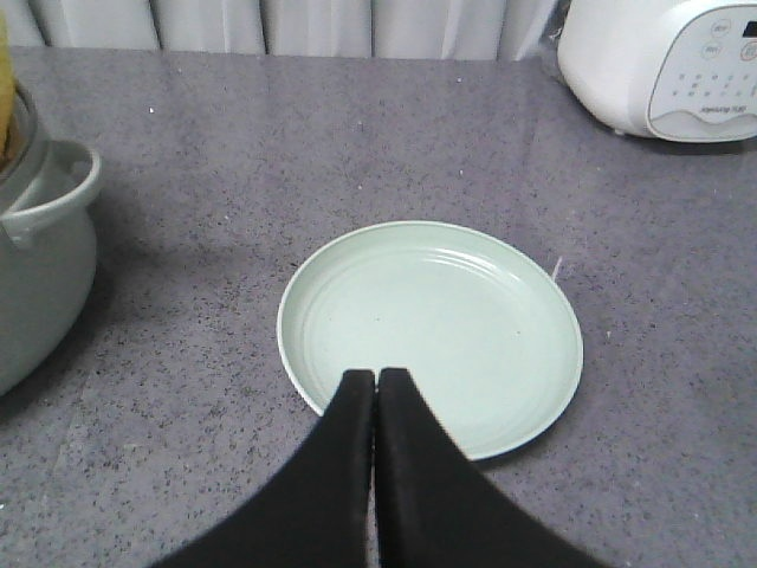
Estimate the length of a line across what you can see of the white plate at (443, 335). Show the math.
Actual size: about 19.5 cm
Edge pixels: (287, 289), (578, 376)
Size in pixels = sqrt((578 - 287)^2 + (376 - 289)^2) = 304 px
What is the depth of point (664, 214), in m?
0.523
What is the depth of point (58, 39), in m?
0.687
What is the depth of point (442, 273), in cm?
43.8
